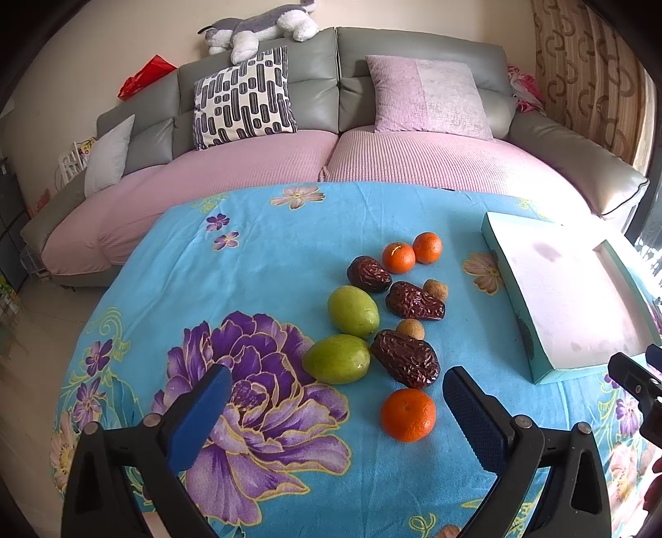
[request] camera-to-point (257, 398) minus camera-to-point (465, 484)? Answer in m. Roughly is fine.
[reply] Behind point (465, 484), at a greater camera distance, sits point (257, 398), by 0.06 m.
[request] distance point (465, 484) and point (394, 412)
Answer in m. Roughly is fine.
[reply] In the real scene, point (465, 484) and point (394, 412) are separated by 0.08 m, point to point.
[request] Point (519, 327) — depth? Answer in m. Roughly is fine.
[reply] In this image, the depth of point (519, 327) is roughly 0.20 m.
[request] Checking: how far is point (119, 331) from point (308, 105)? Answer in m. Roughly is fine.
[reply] distance from point (119, 331) to point (308, 105) is roughly 0.94 m
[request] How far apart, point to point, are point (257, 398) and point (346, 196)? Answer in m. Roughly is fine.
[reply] The real-world distance between point (257, 398) and point (346, 196) is approximately 0.32 m.
